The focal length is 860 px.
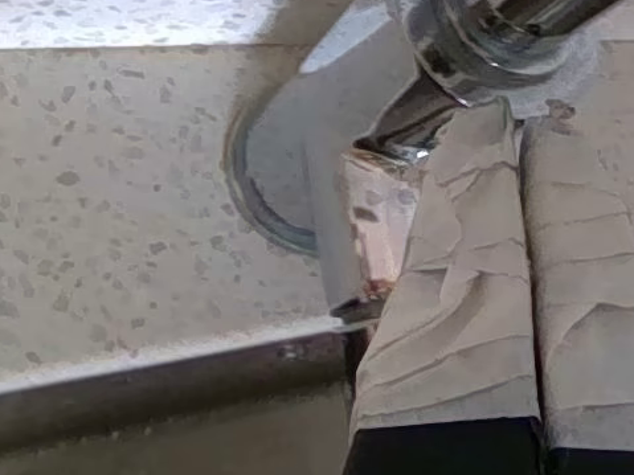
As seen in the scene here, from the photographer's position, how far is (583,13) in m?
0.15

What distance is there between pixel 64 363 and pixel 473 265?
0.14m

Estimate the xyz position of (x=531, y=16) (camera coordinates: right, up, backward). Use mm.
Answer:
(40, 41, -154)

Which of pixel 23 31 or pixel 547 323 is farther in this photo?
pixel 23 31

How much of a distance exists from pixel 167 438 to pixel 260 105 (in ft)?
0.75

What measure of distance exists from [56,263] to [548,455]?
0.499 feet

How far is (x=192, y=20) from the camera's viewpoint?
22.5 centimetres

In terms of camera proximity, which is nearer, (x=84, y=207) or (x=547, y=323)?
(x=547, y=323)

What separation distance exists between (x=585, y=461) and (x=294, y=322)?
15.1 centimetres

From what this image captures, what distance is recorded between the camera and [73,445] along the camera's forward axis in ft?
1.32

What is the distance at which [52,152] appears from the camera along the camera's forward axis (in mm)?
215

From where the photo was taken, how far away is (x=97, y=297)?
0.698ft

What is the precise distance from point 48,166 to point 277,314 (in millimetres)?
67

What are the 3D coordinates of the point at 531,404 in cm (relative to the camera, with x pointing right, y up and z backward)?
(2.2, -1.7, -8.7)

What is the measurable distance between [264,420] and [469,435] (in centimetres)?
35.5

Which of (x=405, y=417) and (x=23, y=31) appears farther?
(x=23, y=31)

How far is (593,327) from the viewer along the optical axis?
0.09m

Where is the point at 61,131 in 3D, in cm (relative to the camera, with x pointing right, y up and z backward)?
(-6.1, 2.6, -21.7)

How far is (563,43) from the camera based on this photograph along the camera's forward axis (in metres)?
0.16

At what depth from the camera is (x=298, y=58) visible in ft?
0.80

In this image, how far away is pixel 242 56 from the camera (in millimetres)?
235
